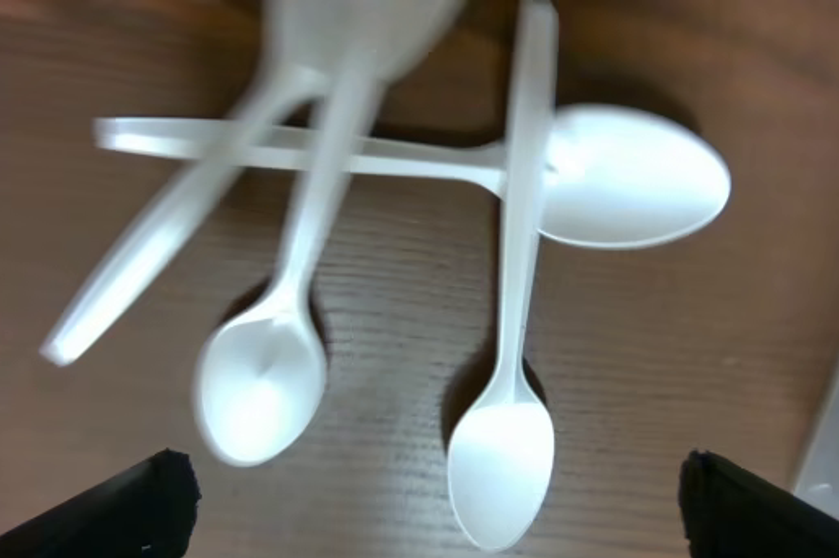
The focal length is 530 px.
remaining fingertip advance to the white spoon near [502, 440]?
about 0.060 meters
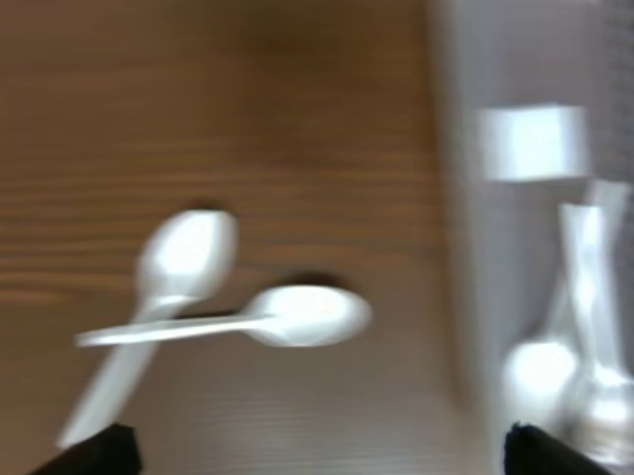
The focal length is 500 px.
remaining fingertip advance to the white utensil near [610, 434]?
about 0.169 meters
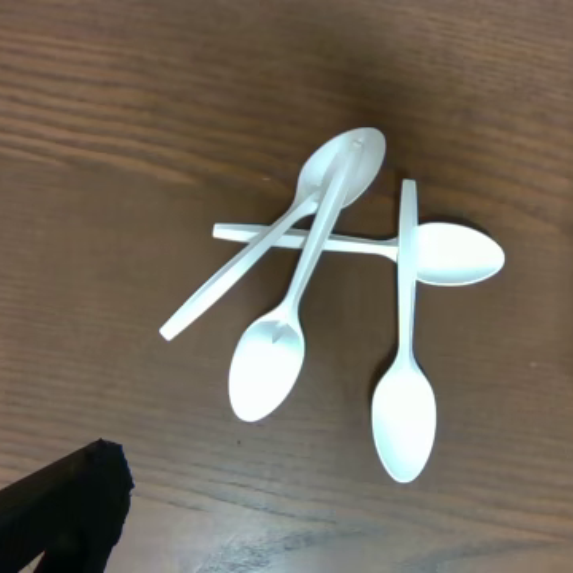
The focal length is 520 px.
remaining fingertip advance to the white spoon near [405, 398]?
about 0.158 meters
